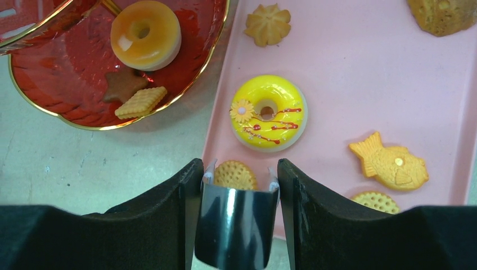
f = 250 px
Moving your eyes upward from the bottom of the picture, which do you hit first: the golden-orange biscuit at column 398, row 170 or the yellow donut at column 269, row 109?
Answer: the golden-orange biscuit
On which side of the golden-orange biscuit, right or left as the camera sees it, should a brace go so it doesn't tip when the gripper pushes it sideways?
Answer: right
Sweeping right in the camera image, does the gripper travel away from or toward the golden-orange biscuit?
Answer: toward
